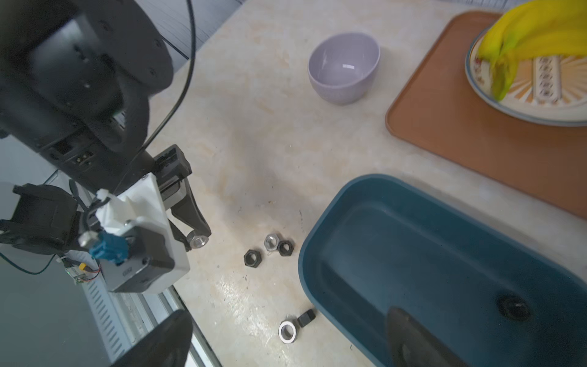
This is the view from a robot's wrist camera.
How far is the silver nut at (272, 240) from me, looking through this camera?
322 millimeters

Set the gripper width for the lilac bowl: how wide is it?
114 millimeters

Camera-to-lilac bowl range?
372 millimeters

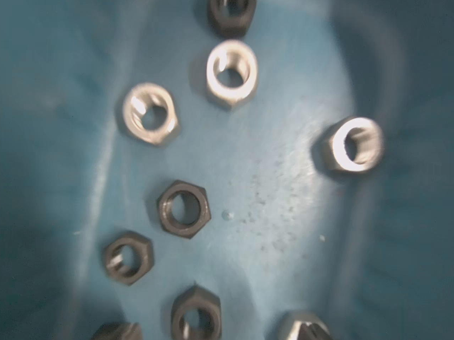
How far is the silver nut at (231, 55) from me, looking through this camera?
109 millimeters

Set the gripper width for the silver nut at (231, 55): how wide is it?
23 millimeters

